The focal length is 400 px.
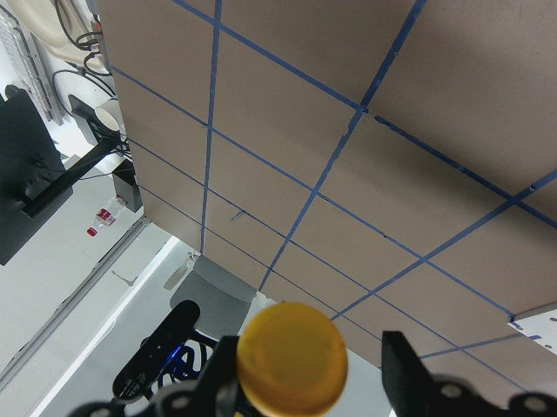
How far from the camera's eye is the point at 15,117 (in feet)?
3.088

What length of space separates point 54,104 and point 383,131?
43.08 inches

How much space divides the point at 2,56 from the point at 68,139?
0.330 metres

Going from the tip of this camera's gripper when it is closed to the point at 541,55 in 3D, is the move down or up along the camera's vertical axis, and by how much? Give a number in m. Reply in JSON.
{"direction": "up", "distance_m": 0.210}

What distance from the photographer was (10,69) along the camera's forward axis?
1.175 metres

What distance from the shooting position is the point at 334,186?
2.367 feet

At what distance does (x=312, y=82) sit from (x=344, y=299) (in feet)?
2.203

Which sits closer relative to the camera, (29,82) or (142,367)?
(142,367)

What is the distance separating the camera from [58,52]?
0.960m

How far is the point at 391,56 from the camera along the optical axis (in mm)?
476

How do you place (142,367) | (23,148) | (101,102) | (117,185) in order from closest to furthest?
(142,367), (23,148), (101,102), (117,185)

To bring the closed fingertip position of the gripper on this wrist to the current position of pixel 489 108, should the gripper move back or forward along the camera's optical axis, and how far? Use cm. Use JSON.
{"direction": "forward", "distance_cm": 30.3}

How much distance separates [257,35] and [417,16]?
0.717 feet

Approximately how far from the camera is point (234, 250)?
1.196 metres

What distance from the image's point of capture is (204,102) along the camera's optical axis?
0.724 metres

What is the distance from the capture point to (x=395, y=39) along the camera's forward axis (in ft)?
1.503

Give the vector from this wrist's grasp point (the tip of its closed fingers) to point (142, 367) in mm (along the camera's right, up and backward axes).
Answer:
(-111, -55, -129)

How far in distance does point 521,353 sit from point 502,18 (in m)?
0.715

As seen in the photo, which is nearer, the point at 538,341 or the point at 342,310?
the point at 538,341

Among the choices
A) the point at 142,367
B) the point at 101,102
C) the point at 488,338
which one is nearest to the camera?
the point at 142,367

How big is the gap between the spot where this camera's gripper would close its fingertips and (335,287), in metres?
0.914

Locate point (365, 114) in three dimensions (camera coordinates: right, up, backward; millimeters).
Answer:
(119, 133, -562)

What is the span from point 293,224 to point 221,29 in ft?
1.485

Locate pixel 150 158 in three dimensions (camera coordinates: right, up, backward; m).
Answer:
(-0.318, 0.127, -1.000)

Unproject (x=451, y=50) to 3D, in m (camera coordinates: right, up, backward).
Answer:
(0.185, 0.172, -0.435)

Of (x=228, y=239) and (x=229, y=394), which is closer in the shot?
(x=229, y=394)

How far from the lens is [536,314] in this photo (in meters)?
0.676
